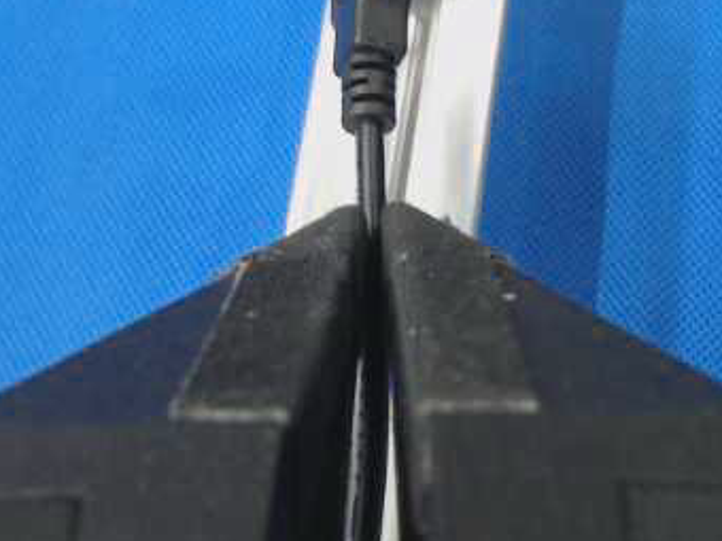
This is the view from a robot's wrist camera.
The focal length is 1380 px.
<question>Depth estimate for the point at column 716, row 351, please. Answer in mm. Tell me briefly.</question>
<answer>Close to 232 mm.</answer>
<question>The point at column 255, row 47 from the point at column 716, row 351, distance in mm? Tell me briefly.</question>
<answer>98 mm</answer>
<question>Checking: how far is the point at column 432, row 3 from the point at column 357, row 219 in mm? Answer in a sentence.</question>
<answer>That's roughly 91 mm.</answer>
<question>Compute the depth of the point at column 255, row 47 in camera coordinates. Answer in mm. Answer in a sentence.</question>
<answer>I'd estimate 252 mm.</answer>
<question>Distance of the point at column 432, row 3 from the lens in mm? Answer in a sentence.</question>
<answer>I'd say 224 mm.</answer>
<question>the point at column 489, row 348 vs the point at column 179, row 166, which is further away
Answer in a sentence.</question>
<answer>The more distant is the point at column 179, row 166.</answer>
